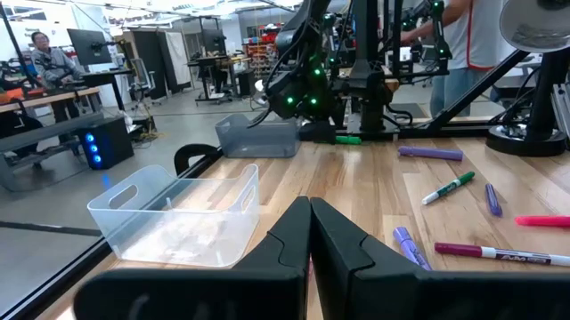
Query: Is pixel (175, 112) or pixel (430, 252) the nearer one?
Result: pixel (430, 252)
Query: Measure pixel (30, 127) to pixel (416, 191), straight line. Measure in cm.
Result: 361cm
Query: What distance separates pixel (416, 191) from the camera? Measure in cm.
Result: 47cm
